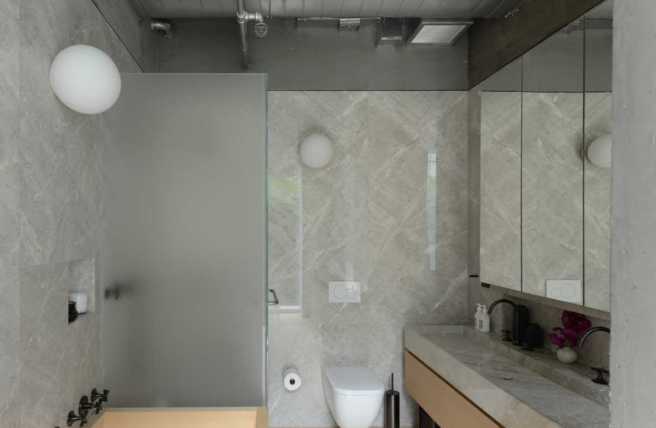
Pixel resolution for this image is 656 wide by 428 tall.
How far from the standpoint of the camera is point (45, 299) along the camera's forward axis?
53.8 inches

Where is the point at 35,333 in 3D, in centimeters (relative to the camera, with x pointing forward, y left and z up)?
(130, 93, -38)

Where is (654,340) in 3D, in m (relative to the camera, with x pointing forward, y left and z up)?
(0.84, -0.54, -0.22)

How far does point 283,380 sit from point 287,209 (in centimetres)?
115

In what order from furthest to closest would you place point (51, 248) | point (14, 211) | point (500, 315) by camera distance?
point (500, 315) → point (51, 248) → point (14, 211)

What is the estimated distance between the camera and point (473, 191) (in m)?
3.20

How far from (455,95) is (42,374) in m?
2.95

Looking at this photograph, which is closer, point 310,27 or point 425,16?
point 425,16

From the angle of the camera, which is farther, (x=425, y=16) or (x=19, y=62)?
(x=425, y=16)

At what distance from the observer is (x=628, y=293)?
907 mm

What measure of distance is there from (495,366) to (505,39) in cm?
188

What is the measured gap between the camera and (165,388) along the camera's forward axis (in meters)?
1.84

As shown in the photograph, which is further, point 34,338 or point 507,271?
point 507,271

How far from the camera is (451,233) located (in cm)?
322

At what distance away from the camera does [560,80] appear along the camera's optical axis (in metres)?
2.31

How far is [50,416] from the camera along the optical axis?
4.55 feet

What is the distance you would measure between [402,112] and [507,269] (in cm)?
124

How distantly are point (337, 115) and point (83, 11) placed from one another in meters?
1.76

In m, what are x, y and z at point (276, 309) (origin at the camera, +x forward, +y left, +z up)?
(3.00, 0.36, -0.65)

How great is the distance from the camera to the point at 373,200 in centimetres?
315

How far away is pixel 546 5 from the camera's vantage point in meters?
2.52

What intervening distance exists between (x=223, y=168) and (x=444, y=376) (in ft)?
5.36

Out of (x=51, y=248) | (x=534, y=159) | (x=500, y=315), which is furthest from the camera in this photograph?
(x=500, y=315)
